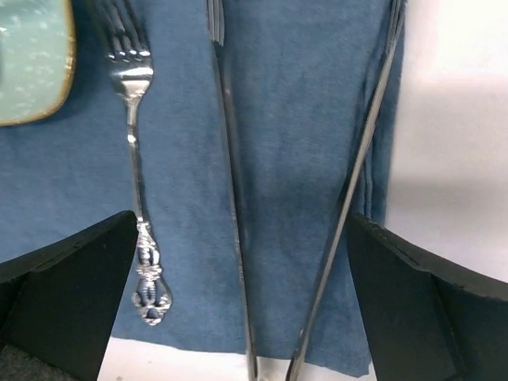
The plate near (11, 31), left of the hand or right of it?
Going by the photo, left.
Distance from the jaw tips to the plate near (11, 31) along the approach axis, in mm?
111 mm or so.
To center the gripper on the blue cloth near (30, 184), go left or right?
Hmm, left.
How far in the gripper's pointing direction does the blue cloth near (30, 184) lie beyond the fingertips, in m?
That'd be 0.055 m.
